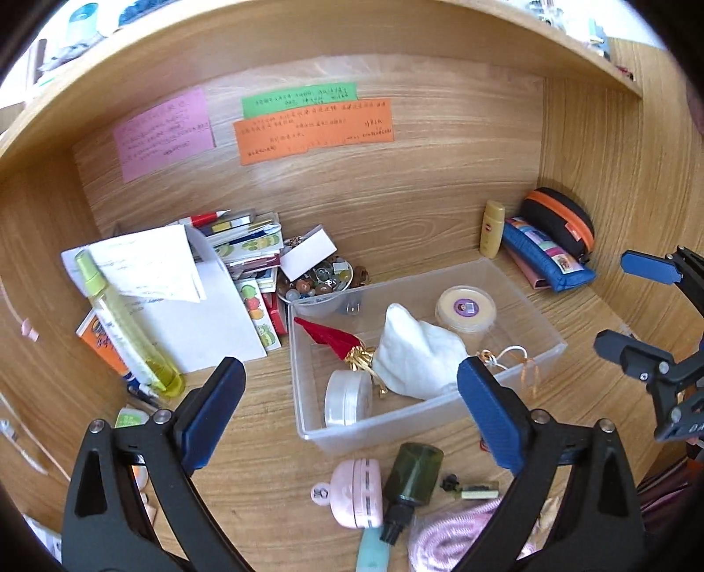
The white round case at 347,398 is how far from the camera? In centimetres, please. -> ~21.0 centimetres
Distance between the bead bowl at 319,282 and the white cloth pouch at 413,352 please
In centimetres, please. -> ~16.5 centimetres
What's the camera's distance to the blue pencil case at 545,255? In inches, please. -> ~13.5 inches
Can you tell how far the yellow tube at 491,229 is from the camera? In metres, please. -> ~0.419 metres
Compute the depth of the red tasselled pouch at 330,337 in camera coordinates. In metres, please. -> ~0.270 metres
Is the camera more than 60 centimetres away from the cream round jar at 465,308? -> no
